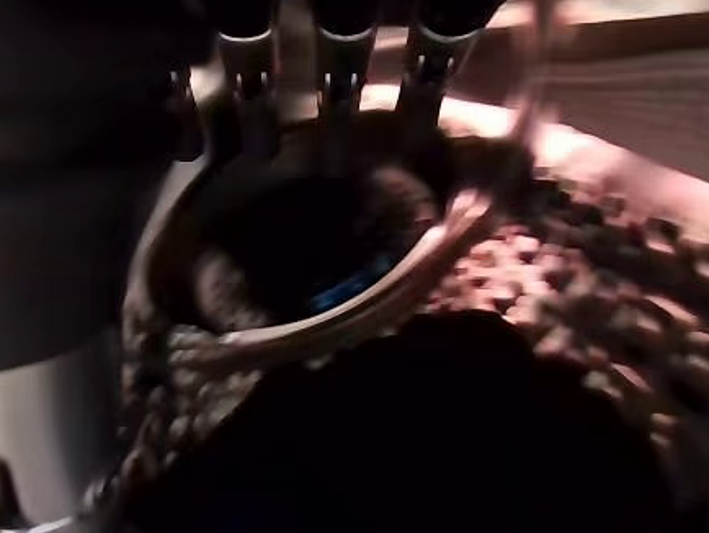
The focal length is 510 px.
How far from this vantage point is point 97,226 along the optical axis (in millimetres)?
61

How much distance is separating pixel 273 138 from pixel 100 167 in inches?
3.58

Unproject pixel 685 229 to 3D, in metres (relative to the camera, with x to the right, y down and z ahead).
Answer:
(0.100, -0.011, 0.177)

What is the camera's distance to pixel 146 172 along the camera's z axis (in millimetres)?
62

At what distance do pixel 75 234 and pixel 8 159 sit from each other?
0.040 ft

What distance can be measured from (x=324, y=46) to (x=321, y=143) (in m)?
0.06

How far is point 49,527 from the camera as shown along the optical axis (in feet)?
0.24

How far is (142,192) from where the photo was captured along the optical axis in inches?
2.53

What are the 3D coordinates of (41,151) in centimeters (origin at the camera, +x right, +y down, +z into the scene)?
(-3.3, -1.2, 5.1)

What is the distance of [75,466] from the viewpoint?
0.07 metres

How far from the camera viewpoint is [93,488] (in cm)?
7.6

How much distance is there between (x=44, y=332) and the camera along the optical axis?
0.06 m

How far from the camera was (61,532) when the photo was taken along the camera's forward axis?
7.5 centimetres

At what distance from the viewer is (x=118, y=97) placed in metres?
0.05

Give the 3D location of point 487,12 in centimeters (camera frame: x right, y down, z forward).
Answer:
(2.3, -4.5, 9.8)

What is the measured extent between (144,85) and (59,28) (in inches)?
0.45
